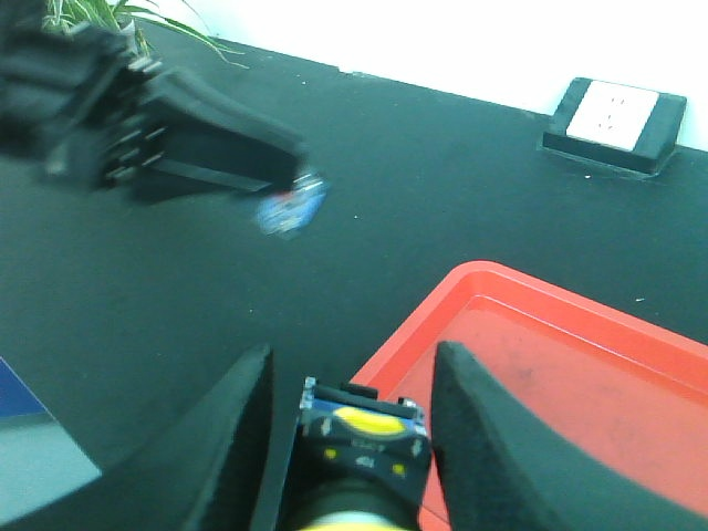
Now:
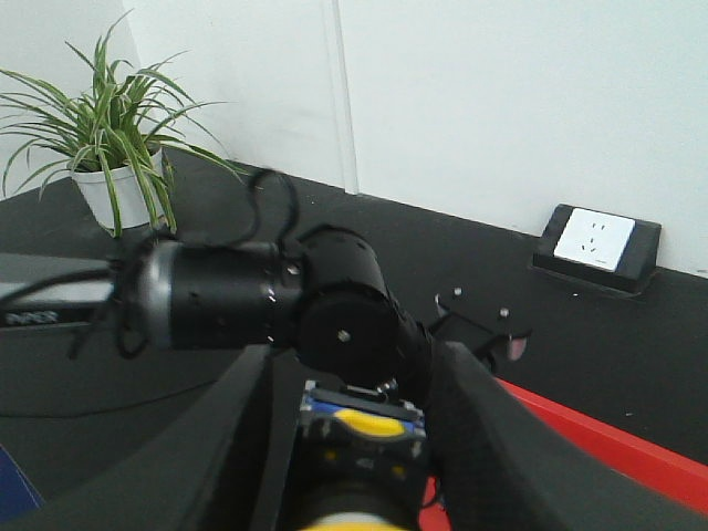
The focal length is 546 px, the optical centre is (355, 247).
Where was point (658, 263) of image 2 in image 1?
[679, 141]
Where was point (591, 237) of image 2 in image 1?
[608, 113]
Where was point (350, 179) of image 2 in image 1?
[343, 56]
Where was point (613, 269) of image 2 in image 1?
[630, 148]
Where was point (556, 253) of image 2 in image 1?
[569, 133]
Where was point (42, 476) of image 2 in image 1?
[29, 368]
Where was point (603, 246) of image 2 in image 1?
[621, 123]
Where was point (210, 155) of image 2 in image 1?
[189, 29]
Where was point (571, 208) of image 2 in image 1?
[588, 81]
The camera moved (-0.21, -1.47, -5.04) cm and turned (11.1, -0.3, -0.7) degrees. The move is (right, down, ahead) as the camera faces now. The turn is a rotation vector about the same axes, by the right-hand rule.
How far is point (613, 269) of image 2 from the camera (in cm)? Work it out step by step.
In image 1: (630, 148)
Lens distortion: small
Without the rotation = (630, 148) rotated by (-11.1, 0.3, 0.7) degrees = (630, 258)
Disparity in x = 630 − 613 = 17 px
Pixels from centre = 630 − 355 = 275 px
Depth = (focal length × move right − pixels from centre × move ahead) ÷ disparity = (546 × (-0.21) − 275 × (-5.04)) ÷ 17 = (-114.66 − (-1386)) ÷ 17 = 1271.34 ÷ 17 = 74.8 cm
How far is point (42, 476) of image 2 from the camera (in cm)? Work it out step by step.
In image 1: (29, 368)
Lens distortion: small
Without the rotation = (29, 368) rotated by (-11.1, 0.3, 0.7) degrees = (10, 481)
Disparity in x = 10 − 42 = -32 px
Pixels from centre = 10 − 355 = -345 px
Depth = (focal length × move right − pixels from centre × move ahead) ÷ disparity = (546 × (-0.21) − (-345) × (-5.04)) ÷ (-32) = (-114.66 − 1738.8) ÷ (-32) = -1853.46 ÷ (-32) = 57.9 cm
